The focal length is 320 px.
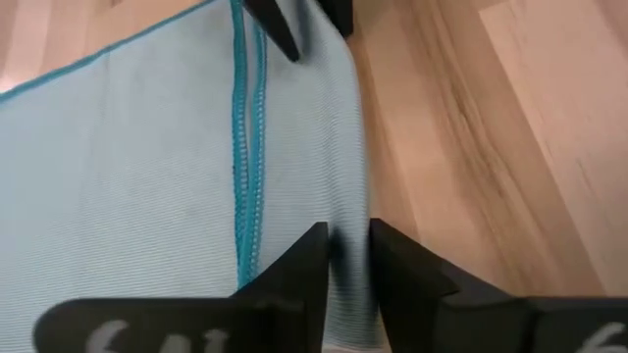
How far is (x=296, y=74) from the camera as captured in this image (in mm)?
124

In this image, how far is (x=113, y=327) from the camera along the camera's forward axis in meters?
0.04

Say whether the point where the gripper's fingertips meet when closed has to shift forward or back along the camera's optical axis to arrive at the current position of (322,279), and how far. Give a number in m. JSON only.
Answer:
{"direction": "back", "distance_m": 0.032}

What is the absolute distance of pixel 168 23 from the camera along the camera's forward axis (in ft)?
0.51

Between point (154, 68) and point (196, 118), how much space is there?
0.134 feet

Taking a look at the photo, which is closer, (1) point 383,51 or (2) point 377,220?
(2) point 377,220

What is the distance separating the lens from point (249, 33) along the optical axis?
0.14 metres

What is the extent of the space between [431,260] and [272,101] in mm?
84

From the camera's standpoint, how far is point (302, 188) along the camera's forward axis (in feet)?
0.36

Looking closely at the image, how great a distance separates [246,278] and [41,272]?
0.346 ft

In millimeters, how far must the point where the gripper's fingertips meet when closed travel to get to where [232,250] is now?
41

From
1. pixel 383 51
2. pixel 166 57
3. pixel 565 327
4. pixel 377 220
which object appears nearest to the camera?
pixel 565 327

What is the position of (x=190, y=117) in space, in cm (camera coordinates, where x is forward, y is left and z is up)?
(13.6, 5.4, 2.7)

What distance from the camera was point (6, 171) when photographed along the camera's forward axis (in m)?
0.17

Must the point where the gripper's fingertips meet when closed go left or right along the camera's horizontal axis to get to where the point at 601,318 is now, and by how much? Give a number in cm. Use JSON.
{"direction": "right", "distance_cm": 2.1}

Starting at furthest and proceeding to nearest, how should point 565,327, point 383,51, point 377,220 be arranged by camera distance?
point 383,51 > point 377,220 > point 565,327

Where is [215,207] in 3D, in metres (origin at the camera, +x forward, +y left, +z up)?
(0.121, 0.039, -0.010)

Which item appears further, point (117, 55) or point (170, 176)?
point (117, 55)

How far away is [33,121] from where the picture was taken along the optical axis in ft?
0.56

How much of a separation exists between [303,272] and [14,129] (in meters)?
0.20

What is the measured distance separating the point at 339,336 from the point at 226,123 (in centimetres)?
9.0

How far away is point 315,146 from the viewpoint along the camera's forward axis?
113mm

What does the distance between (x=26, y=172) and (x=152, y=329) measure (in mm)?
184

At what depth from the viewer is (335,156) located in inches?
4.25

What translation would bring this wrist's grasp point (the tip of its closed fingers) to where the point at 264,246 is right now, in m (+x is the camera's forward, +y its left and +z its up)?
(0.001, 0.028, -0.004)

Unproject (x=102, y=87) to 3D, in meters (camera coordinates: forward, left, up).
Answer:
(0.159, 0.109, 0.047)

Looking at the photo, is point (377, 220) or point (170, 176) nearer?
point (377, 220)
